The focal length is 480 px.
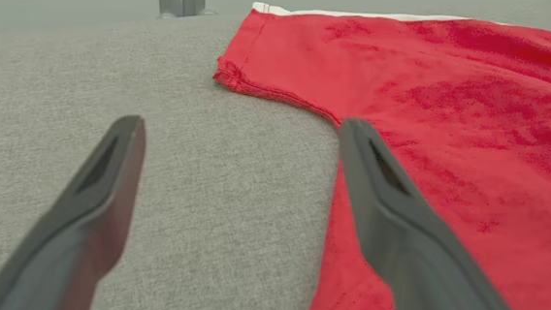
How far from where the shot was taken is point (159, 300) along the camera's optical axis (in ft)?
0.660

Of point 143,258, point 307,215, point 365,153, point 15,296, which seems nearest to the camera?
point 15,296

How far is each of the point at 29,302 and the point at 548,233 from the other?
24.7 centimetres

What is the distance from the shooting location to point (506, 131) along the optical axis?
0.294m

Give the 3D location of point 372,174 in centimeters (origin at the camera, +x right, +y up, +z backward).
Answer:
(1.8, -0.4, -9.4)

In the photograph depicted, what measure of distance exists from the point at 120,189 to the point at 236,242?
0.472 feet

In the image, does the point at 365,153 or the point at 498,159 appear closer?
the point at 365,153

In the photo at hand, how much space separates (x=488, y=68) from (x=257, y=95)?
0.148 metres

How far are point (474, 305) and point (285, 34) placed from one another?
1.112 feet

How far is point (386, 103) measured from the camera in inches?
12.05

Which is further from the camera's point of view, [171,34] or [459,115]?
[171,34]

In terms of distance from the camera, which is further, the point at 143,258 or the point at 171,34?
the point at 171,34

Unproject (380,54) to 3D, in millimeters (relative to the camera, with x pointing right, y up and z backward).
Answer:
(77, 74, -351)

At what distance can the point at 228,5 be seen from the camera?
0.768 m

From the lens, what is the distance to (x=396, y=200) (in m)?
0.088

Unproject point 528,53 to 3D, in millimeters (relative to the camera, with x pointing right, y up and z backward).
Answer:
(185, 75, -357)

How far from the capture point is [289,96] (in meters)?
0.306

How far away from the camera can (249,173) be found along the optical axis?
260mm

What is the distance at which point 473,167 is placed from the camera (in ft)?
0.866

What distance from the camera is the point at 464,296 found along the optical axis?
73mm

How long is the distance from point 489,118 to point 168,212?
19.9 cm

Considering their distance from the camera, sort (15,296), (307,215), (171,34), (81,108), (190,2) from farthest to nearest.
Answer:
(190,2)
(171,34)
(81,108)
(307,215)
(15,296)

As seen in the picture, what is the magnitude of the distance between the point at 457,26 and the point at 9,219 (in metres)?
0.352
